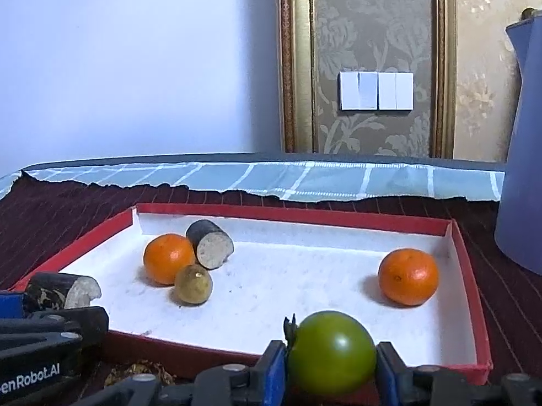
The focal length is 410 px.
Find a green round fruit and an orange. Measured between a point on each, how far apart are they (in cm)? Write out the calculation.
Green round fruit: pixel (332, 356), depth: about 12.9 cm
Orange: pixel (409, 271), depth: about 27.7 cm
Gap in the image plane: about 5.6 cm
Depth gap = 27.7 - 12.9 = 14.8 cm
Distance = sqrt(gap in the image plane^2 + depth gap^2) = sqrt(5.6^2 + 14.8^2) = 15.8 cm
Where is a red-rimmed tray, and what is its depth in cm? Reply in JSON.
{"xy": [295, 261], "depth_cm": 34.7}
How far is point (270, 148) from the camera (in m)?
1.019
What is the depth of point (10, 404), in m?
0.087
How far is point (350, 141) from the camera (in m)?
0.946
